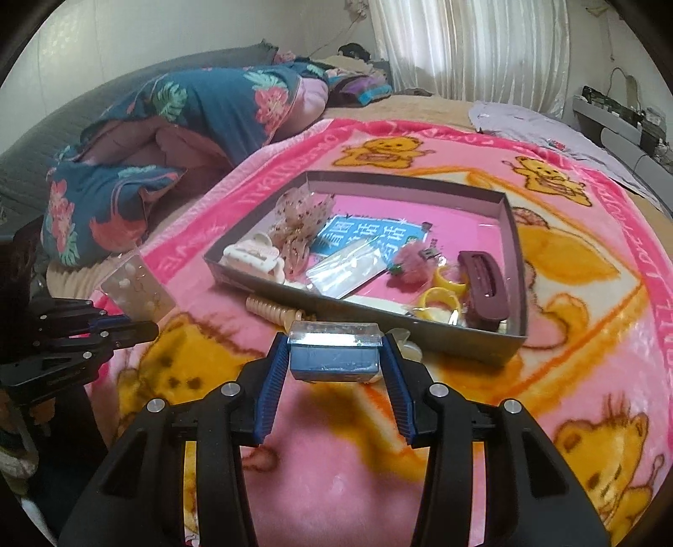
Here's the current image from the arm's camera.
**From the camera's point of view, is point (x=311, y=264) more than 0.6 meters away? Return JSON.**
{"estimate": false}

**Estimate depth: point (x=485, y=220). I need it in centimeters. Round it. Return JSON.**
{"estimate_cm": 29}

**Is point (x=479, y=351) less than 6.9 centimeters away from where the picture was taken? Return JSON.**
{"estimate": false}

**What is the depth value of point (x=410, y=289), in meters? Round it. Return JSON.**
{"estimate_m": 0.23}

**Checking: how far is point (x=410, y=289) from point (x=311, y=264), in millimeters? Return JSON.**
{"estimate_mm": 106}

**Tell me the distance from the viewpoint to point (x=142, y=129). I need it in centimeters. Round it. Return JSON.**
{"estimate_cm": 43}

